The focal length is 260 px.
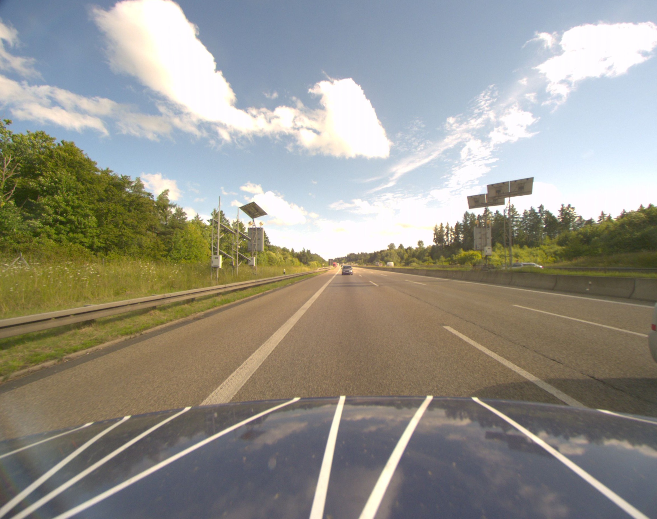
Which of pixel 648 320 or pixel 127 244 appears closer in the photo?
pixel 648 320

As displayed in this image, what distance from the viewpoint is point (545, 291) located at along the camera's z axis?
12.9 m

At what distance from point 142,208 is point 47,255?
1564 inches

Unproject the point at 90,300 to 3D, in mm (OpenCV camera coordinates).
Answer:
(-8443, 1466, 9688)

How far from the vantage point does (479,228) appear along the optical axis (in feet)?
70.0

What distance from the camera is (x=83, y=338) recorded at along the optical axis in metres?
5.87

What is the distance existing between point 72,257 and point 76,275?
28.6 feet

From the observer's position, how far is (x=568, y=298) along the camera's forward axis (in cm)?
390

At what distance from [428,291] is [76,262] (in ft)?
74.3

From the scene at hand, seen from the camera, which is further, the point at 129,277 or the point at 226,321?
the point at 129,277

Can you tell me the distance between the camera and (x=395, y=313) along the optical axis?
841 cm

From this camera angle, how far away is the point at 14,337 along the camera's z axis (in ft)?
15.0

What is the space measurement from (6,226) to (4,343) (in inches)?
1582

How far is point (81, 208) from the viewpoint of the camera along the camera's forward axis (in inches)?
1494

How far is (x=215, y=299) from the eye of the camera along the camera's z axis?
1191 cm

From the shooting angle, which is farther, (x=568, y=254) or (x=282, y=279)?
(x=568, y=254)

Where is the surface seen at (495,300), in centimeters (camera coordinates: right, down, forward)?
(718, 174, 1053)

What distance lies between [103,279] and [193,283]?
373 centimetres

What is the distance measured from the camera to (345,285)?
20.0 metres

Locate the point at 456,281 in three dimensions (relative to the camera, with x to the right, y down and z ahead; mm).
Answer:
(11066, 1870, 21363)

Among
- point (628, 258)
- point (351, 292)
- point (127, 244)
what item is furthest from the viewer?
point (127, 244)

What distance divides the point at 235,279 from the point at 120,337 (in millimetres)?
10662

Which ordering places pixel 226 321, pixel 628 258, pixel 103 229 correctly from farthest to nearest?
pixel 103 229, pixel 628 258, pixel 226 321
